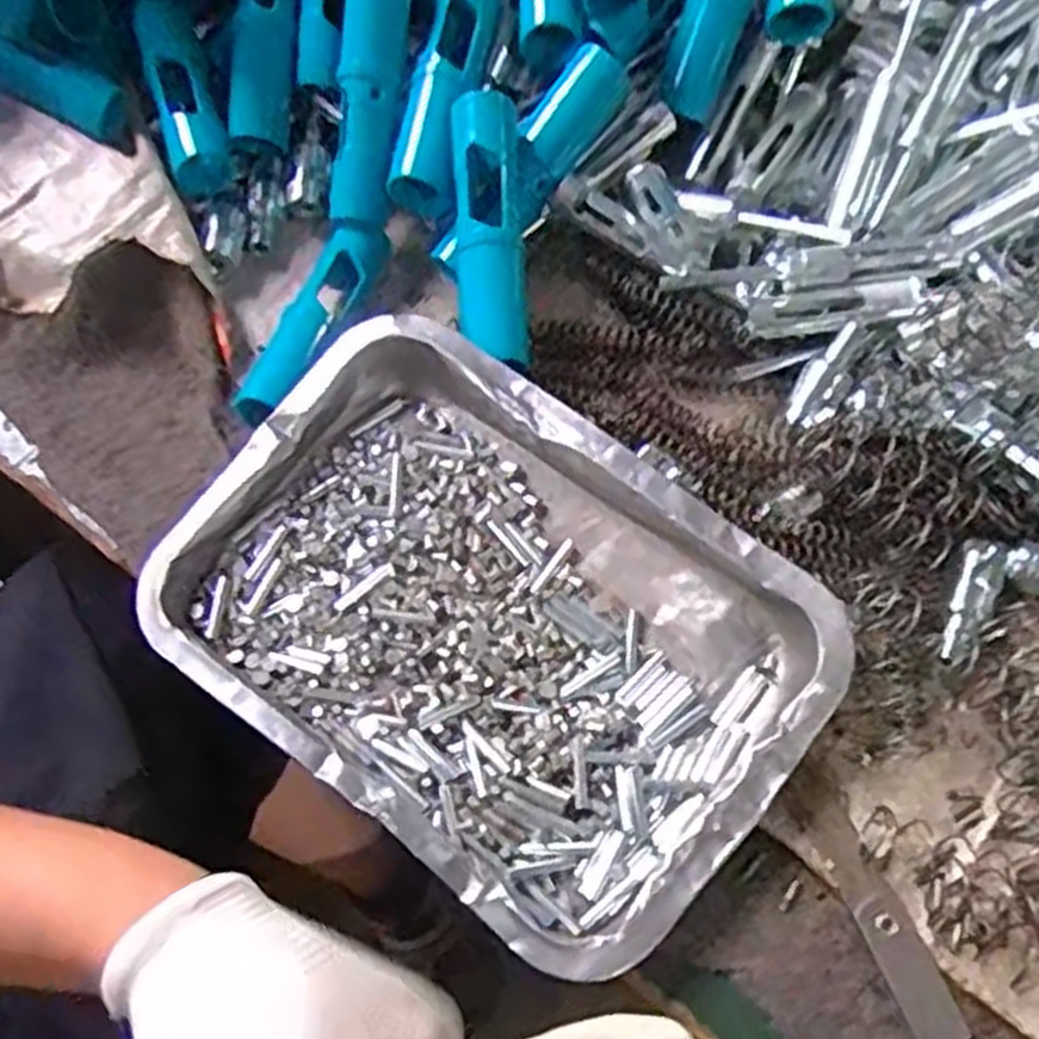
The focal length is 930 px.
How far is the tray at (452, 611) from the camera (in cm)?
38.2
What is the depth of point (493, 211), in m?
0.413
